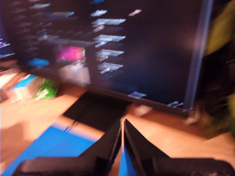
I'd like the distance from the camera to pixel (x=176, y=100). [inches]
12.3
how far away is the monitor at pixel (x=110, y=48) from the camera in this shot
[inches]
12.9
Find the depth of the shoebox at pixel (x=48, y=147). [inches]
12.2
